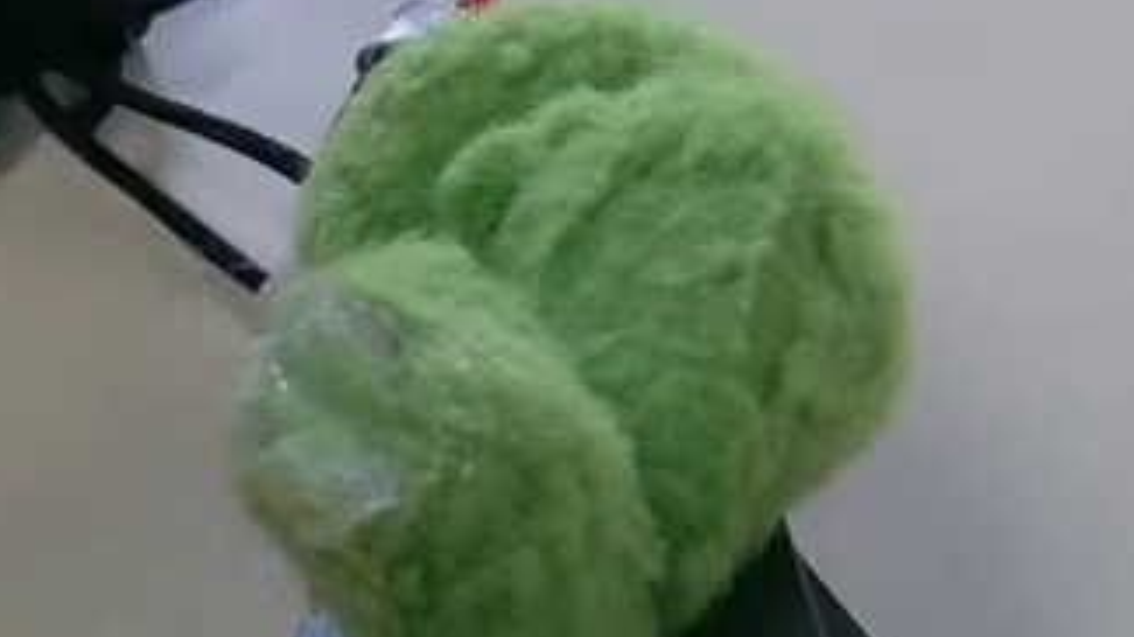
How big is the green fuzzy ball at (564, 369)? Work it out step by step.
Physical span ≈ 3.2 cm
Opposite edges: (320, 163), (764, 537)
Span in pixels = sqrt((764 - 320)^2 + (537 - 163)^2) = 581 px
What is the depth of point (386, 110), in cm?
7.8
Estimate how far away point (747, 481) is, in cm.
6.7
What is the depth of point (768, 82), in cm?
7.2
